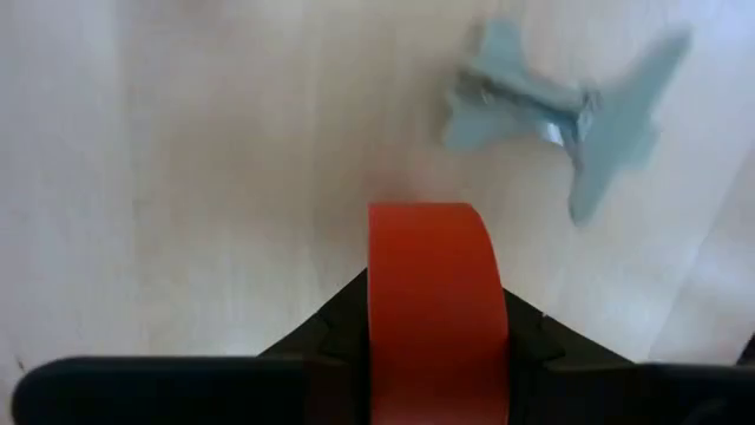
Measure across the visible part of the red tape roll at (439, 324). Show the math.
True span ≈ 2.6 cm
Edges: (369, 314), (505, 314)
Span in the image = 505 - 369 = 136 px
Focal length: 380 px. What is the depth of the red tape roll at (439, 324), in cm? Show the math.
Distance from the camera = focal length × true span / span in the image = 380 × 2.6 / 136 = 7.3 cm
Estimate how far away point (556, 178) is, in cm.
13.2
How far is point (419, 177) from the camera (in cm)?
12.5
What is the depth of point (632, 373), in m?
0.04
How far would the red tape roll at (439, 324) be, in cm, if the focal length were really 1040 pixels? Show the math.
Distance from the camera = focal length × true span / span in the image = 1040 × 2.6 / 136 = 19.9 cm
